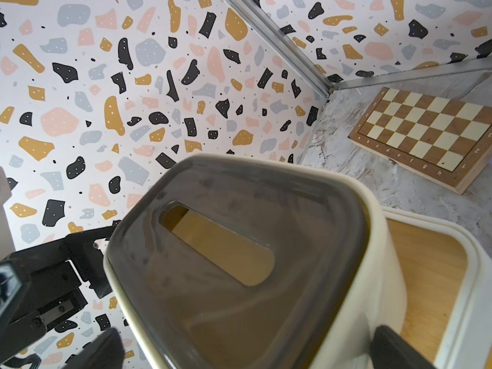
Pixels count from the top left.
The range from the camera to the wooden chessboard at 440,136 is 41.4 cm.
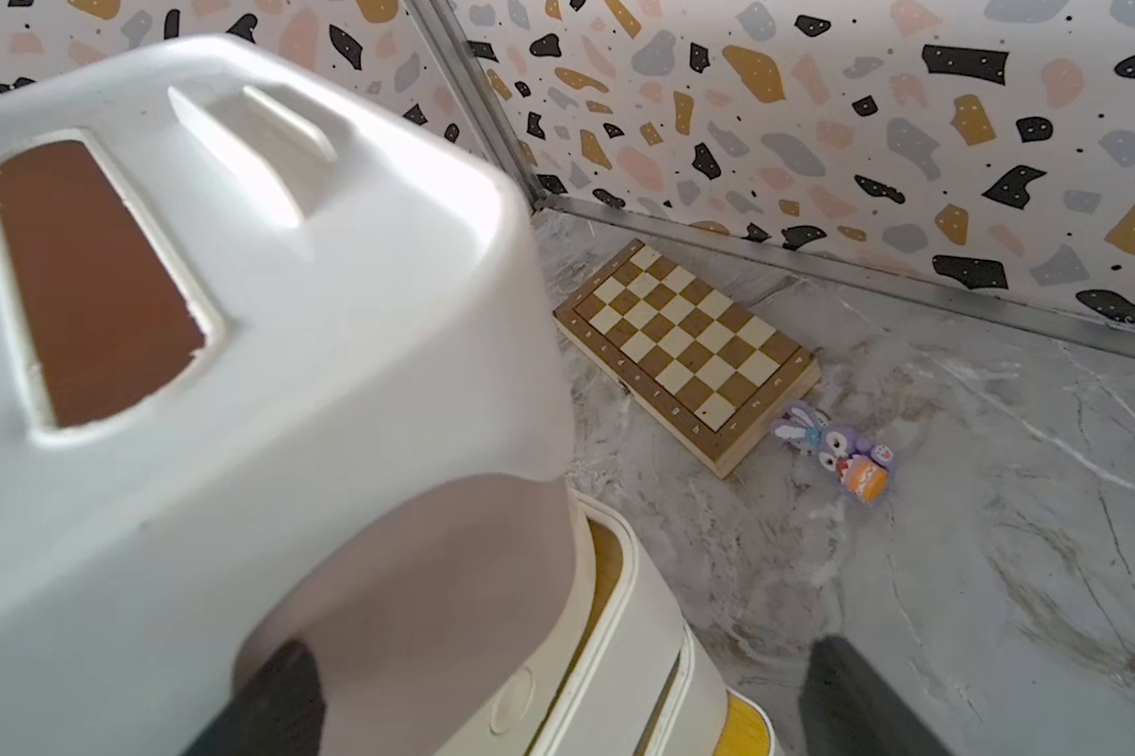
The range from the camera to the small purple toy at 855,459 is 49.0 cm.
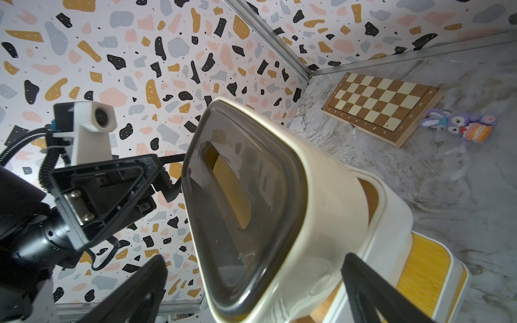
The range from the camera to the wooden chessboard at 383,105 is 41.6 cm.
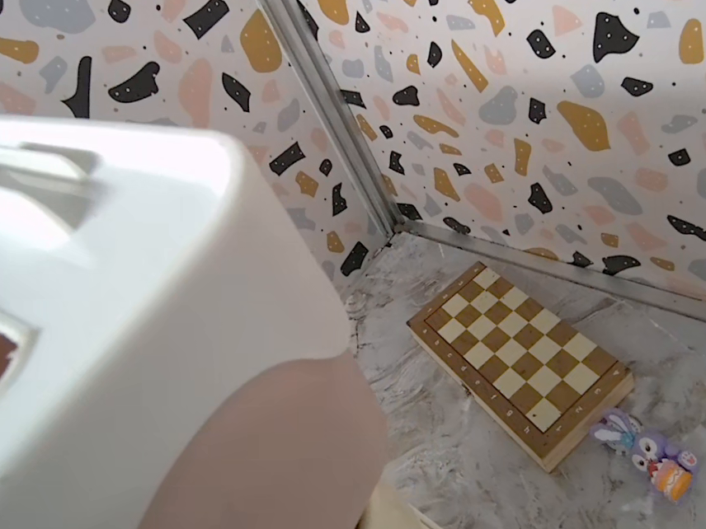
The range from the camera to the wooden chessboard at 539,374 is 56.2 cm.
